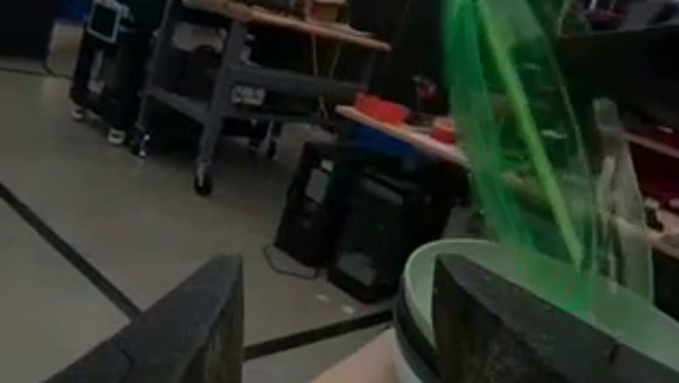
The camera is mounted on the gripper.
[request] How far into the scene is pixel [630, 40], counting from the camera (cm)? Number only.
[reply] 29.5
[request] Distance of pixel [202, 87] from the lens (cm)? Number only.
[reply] 409.6
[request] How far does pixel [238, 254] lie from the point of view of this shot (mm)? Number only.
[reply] 3283
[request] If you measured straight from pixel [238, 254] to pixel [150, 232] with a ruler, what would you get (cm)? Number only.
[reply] 42.4
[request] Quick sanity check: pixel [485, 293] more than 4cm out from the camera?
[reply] yes
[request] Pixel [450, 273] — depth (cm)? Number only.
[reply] 10.0
